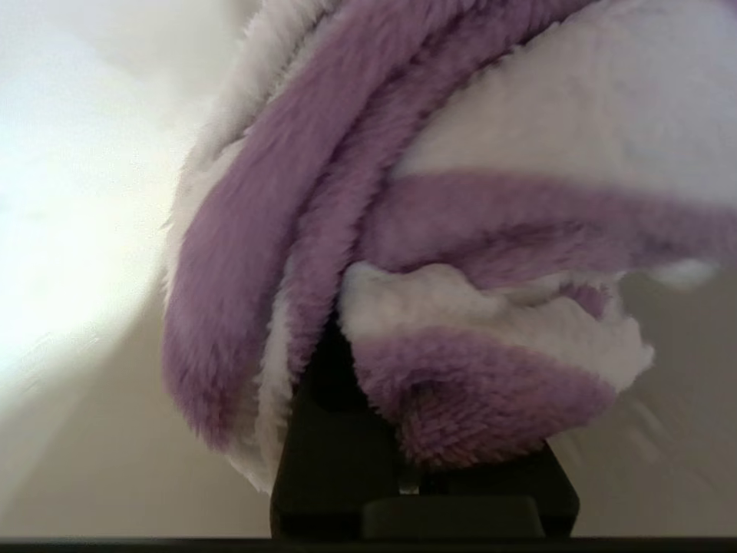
Looking at this photo, what's the depth of the surface at x=96, y=120 (centimetres)? Leave out the unit.
14.9
How far does the camera sit from the surface at x=27, y=115 (centimetres)? Leave out the unit.
14.3
what depth is the surface at x=127, y=116 at
(Unit: centimetres) Leave out the unit.
15.1
Checking: how far is the surface at x=75, y=213 from my camera right now (centimetres)? Leave out the unit.
16.0
How far away does the surface at x=166, y=160 sit from the point where this was shot (centimetres)? Leave out the unit.
16.1
